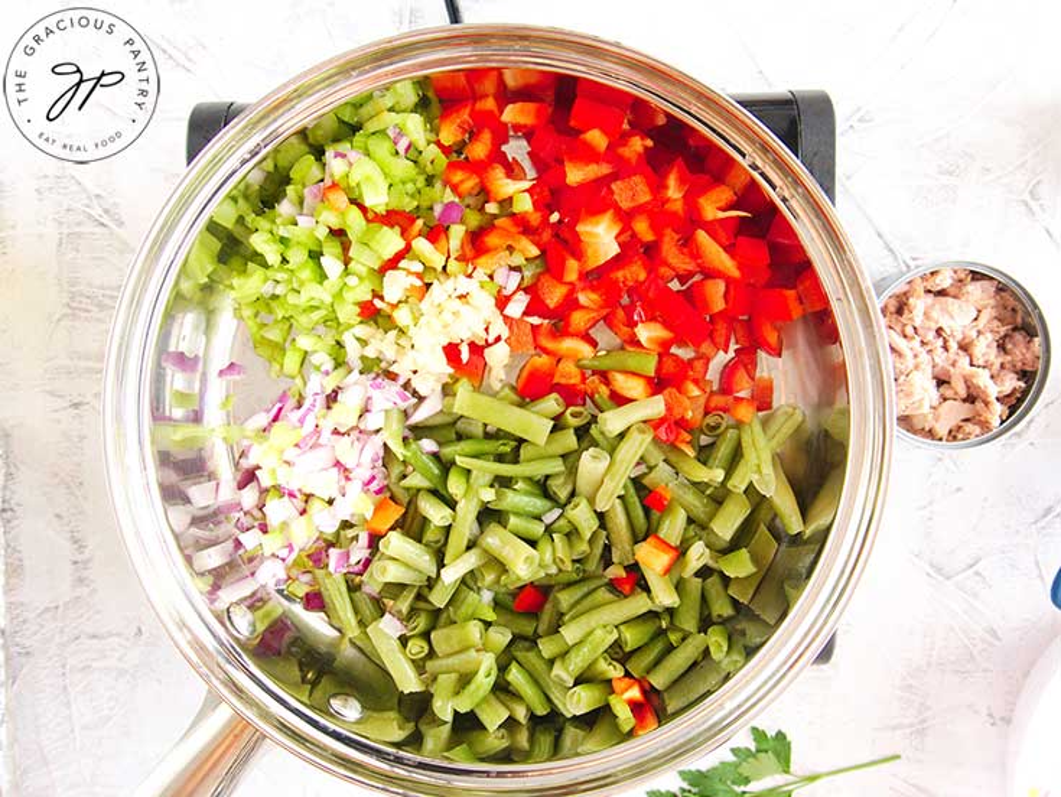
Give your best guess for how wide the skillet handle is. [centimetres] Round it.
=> Approx. 3 centimetres
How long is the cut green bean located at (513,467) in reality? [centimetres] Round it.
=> Approx. 4 centimetres
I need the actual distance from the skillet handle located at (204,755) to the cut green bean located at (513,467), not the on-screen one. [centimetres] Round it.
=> Approx. 16 centimetres
